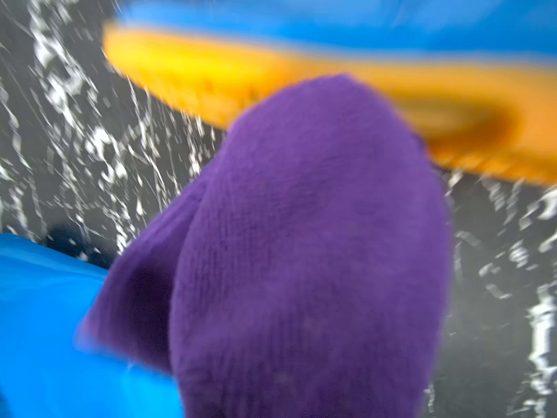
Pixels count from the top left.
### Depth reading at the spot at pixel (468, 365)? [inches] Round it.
6 in

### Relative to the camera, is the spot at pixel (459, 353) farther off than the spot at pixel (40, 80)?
No

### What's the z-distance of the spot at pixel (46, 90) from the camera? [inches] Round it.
8 in

